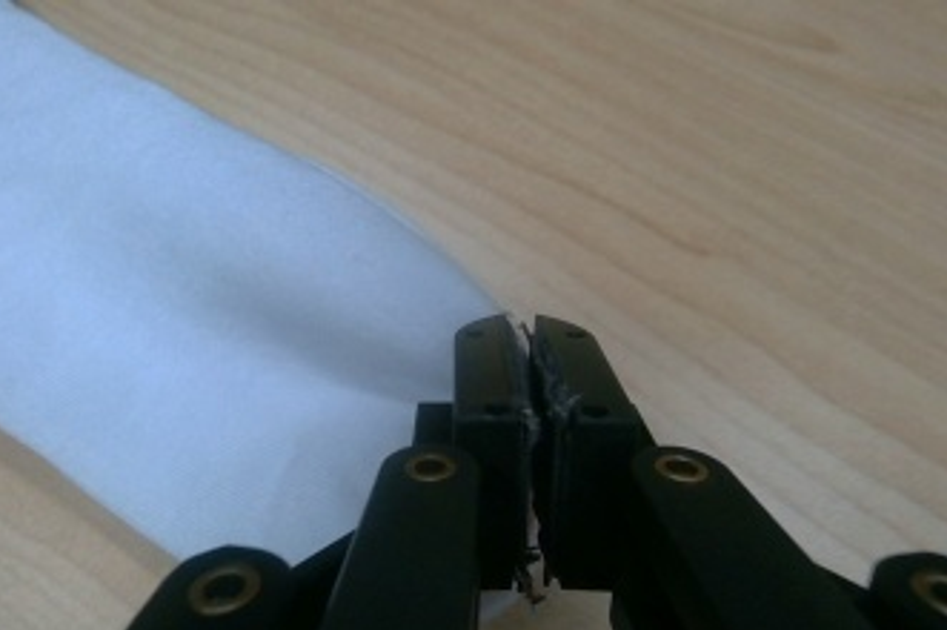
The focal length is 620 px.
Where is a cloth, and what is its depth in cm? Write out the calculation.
Position in the image: (127, 276)
Edges: (1, 425), (206, 115)
Span in the image = sqrt((206 - 1)^2 + (425 - 115)^2) = 372 px
Physical span: about 8.8 cm
Depth = focal length * physical span / span in the image = 620 * 8.8 / 372 = 14.7 cm
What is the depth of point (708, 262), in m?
0.160
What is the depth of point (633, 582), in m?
0.074
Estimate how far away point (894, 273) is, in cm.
16.4
